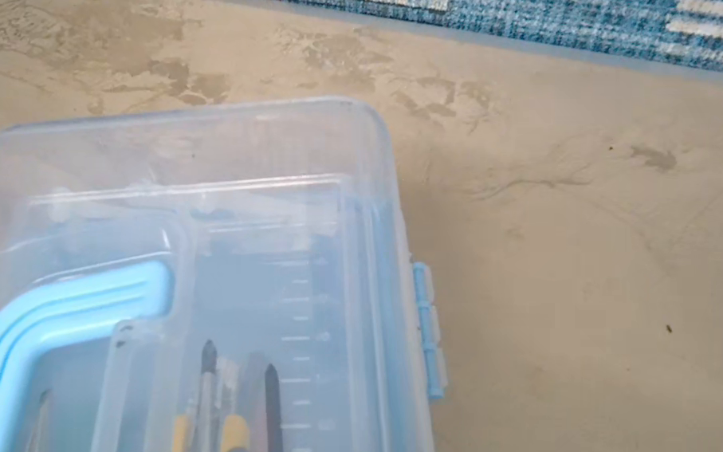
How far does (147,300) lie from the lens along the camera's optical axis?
0.133 meters

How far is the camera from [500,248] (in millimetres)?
301

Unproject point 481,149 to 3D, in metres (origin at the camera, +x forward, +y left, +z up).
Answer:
(0.344, -0.067, 0.040)

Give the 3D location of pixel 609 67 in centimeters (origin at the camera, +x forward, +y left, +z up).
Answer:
(38.7, -15.1, 9.0)

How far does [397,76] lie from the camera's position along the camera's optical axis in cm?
38.3

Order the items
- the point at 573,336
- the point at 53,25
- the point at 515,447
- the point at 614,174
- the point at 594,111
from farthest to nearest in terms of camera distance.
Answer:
the point at 53,25 → the point at 594,111 → the point at 614,174 → the point at 573,336 → the point at 515,447

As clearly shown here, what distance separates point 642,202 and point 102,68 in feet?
1.200

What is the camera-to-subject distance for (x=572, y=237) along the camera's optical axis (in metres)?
0.306

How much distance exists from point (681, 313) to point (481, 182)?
0.113m

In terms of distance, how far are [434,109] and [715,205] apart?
156mm

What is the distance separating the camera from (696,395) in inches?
10.08

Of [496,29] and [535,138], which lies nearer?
[535,138]

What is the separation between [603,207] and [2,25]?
1.554ft

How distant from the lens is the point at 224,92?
377mm

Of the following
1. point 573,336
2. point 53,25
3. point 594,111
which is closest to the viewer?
point 573,336

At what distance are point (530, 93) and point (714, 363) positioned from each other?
0.586ft

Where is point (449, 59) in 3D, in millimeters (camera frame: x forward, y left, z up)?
(393, -55, 102)

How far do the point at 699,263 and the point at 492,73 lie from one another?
16.1 centimetres

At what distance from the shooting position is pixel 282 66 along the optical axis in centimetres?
39.3

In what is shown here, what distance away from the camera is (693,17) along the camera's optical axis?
401mm

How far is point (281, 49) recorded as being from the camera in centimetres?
40.3

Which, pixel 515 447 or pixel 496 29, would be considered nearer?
pixel 515 447
